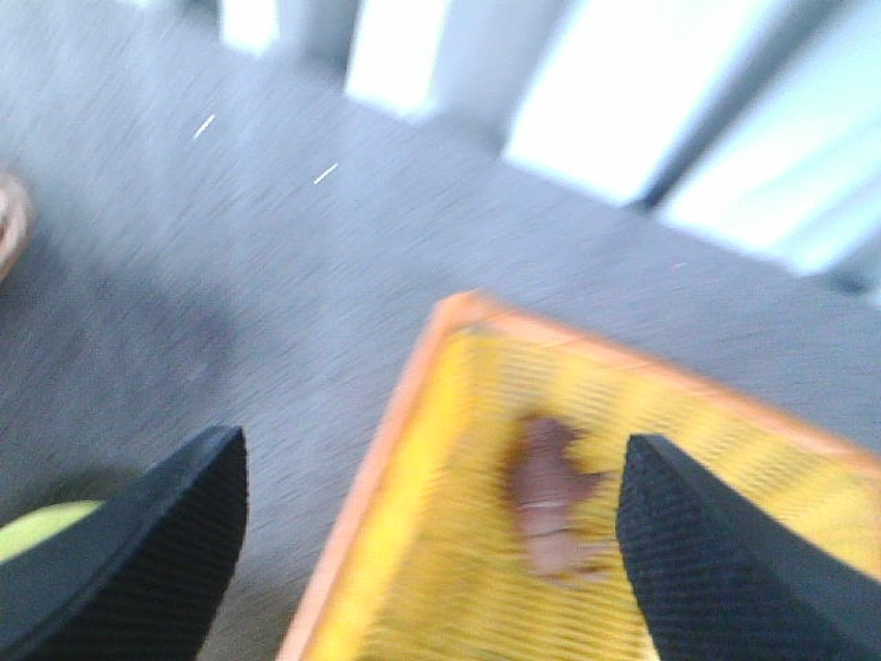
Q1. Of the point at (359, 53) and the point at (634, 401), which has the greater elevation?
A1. the point at (634, 401)

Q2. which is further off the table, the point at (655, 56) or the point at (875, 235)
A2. the point at (655, 56)

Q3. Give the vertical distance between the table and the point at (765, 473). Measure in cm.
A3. 2.8 centimeters

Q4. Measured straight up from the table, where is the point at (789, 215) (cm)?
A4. 4.4 centimeters

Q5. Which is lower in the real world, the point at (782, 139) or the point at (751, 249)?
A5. the point at (751, 249)

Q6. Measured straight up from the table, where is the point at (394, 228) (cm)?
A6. 0.0 centimeters

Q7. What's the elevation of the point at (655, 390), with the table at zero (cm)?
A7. 5.6 centimeters

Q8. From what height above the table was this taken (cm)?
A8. 38.8 centimeters

